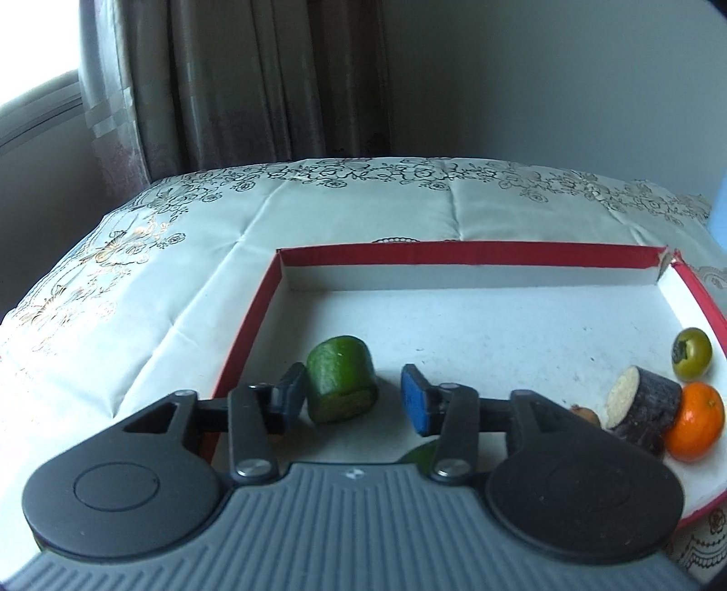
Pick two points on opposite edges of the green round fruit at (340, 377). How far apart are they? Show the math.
Actual span ~ 2.8 cm
Opposite edges: (311, 383), (374, 372)
Span in pixels = sqrt((374 - 311)**2 + (383 - 372)**2) = 64 px
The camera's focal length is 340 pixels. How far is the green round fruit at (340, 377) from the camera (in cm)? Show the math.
Depth = focal length * actual span / span in pixels = 340 * 2.8 / 64 = 14.9 cm
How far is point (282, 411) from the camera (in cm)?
10.2
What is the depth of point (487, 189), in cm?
35.2
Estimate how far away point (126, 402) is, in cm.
16.6
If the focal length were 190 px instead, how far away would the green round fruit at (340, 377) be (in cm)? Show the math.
Depth = focal length * actual span / span in pixels = 190 * 2.8 / 64 = 8.3 cm
